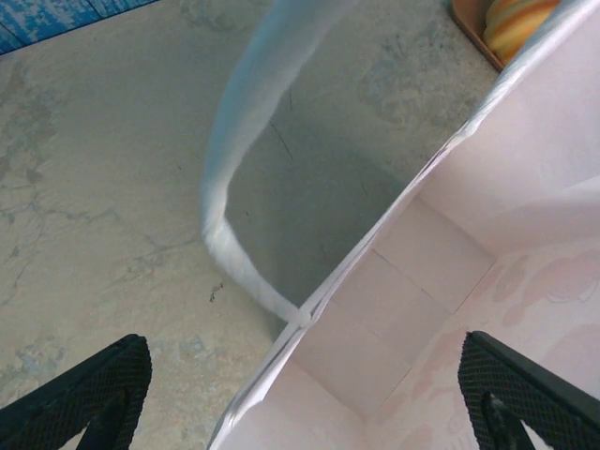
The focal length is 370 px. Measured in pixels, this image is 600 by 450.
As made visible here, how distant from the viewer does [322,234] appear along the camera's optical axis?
36.9 cm

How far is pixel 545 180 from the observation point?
0.218 metres

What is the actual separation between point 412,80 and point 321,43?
4.24 inches

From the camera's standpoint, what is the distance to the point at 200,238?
37.3 cm

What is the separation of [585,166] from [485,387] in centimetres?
16.6

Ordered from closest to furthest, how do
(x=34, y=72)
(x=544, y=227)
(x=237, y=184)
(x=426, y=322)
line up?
(x=544, y=227), (x=426, y=322), (x=237, y=184), (x=34, y=72)

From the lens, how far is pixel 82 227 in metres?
0.379

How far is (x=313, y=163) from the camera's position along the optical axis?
1.248ft

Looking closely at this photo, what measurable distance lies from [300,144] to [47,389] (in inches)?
13.44

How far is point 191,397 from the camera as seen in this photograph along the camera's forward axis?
35.1cm

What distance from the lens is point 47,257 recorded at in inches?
14.78

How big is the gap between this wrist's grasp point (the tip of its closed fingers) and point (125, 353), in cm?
4.3

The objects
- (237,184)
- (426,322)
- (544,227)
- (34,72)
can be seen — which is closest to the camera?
(544,227)

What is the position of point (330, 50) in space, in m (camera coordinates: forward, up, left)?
(0.398, 0.192, -0.032)

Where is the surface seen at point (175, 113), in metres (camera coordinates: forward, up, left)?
(0.394, 0.120, 0.136)

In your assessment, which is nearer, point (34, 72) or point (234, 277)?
point (234, 277)

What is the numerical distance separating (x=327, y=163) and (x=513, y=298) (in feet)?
0.681

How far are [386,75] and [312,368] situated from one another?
1.024 feet

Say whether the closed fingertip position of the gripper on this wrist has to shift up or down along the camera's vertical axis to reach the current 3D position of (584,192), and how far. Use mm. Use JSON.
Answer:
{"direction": "up", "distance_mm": 51}

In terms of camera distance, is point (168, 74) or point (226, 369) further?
point (168, 74)

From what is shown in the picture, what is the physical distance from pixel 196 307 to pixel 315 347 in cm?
12.4

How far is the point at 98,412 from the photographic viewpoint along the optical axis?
0.241 ft

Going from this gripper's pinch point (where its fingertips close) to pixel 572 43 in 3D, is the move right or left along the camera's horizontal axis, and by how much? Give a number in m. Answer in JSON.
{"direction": "right", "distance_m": 0.106}

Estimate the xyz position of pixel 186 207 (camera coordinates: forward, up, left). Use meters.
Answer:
(0.378, 0.018, 0.119)

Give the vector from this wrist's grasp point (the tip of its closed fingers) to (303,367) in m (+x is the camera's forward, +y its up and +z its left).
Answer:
(0.256, -0.103, -0.001)

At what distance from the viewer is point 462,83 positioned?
387 mm
